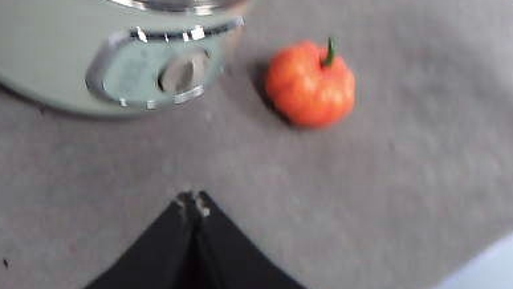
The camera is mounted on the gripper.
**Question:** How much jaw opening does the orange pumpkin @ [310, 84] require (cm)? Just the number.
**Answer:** 8.0

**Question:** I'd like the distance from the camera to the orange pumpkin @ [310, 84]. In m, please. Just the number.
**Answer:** 0.529

